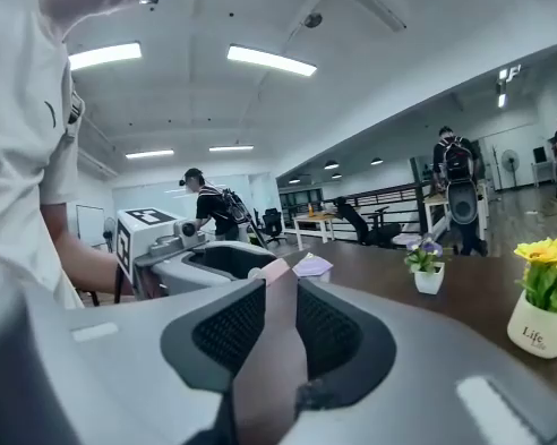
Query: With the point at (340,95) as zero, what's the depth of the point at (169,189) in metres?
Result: 1.92 m.
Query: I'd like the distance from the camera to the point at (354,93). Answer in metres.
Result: 2.41 m.
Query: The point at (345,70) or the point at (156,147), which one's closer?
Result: The point at (345,70).
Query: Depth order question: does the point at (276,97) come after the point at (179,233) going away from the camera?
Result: Yes.
